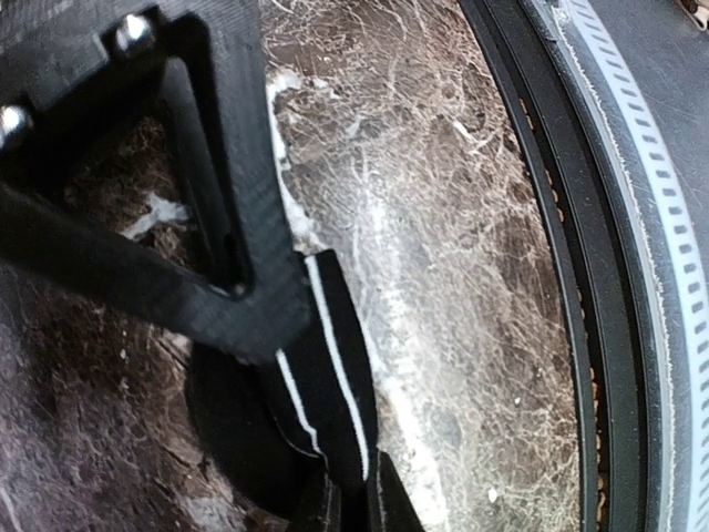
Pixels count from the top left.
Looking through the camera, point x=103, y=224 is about 10.2 cm away.
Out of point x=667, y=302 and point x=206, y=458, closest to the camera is point x=206, y=458.
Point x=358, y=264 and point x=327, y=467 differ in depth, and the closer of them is point x=327, y=467.
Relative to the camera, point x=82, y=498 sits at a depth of 8.2 cm.
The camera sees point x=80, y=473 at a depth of 8.4 cm.
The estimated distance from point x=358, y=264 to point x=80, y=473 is 11.0 cm.
